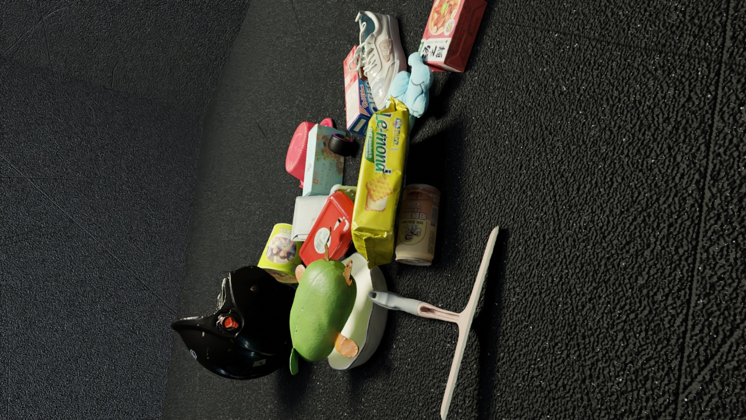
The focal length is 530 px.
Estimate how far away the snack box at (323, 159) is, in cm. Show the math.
Opposite edges: (328, 127), (321, 195)
Physical size: about 15.5 cm
Apparent size = sqrt((328 - 321)^2 + (195 - 127)^2) = 68 px
Distance = focal length * physical size / apparent size = 530 * 15.5 / 68 = 120.8 cm
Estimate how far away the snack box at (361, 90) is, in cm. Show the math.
Opposite edges: (357, 45), (361, 135)
Physical size: about 19.0 cm
Apparent size = sqrt((361 - 357)^2 + (135 - 45)^2) = 90 px
Distance = focal length * physical size / apparent size = 530 * 19.0 / 90 = 111.9 cm
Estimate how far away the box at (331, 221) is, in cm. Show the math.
Opposite edges: (350, 187), (307, 265)
Physical size: about 16.8 cm
Apparent size = sqrt((350 - 307)^2 + (265 - 187)^2) = 89 px
Distance = focal length * physical size / apparent size = 530 * 16.8 / 89 = 100.0 cm
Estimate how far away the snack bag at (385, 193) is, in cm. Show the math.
Opposite edges: (392, 98), (368, 267)
Physical size: about 27.3 cm
Apparent size = sqrt((392 - 368)^2 + (267 - 98)^2) = 171 px
Distance = focal length * physical size / apparent size = 530 * 27.3 / 171 = 84.6 cm
